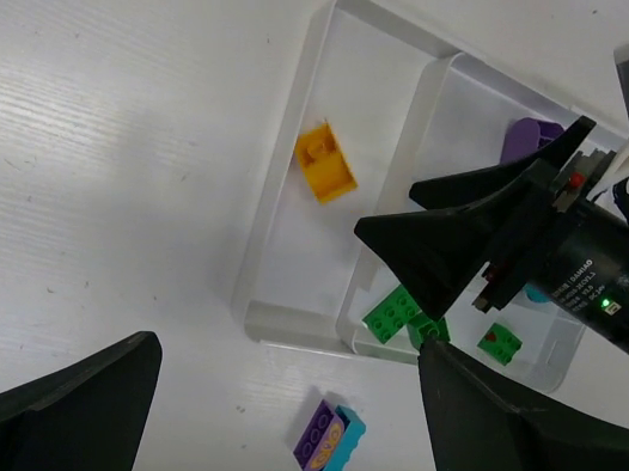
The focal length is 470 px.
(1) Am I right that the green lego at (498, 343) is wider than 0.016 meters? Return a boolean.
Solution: True
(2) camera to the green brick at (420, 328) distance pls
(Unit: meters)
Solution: 0.452 meters
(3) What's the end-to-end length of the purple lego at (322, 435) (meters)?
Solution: 0.061 meters
